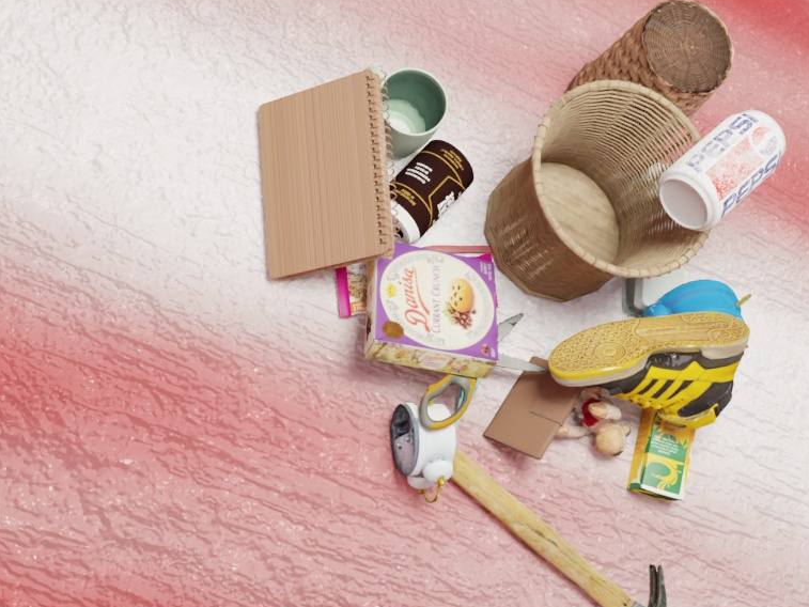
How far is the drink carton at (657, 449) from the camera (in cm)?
121.6
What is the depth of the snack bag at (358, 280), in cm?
117.3
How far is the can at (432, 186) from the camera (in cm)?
116.1
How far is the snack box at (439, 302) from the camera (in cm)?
111.6
